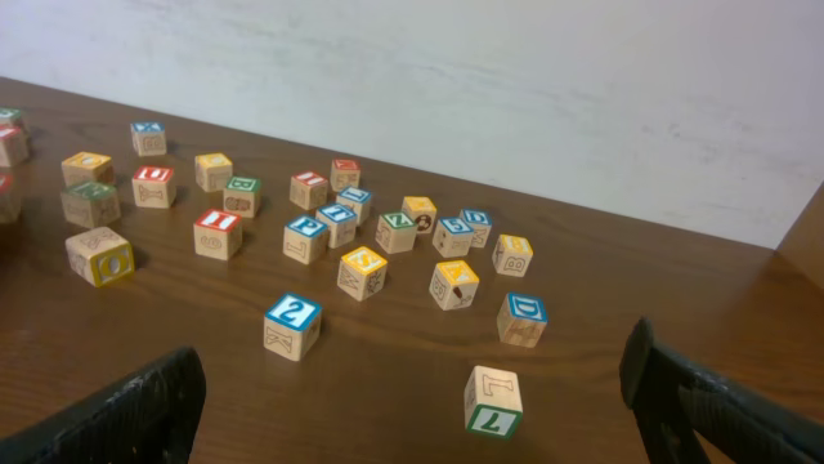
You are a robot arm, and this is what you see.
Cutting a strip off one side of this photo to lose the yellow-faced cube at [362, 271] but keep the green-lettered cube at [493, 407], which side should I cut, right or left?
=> Left
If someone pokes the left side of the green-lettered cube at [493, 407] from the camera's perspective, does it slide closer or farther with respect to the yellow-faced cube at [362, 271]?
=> Farther
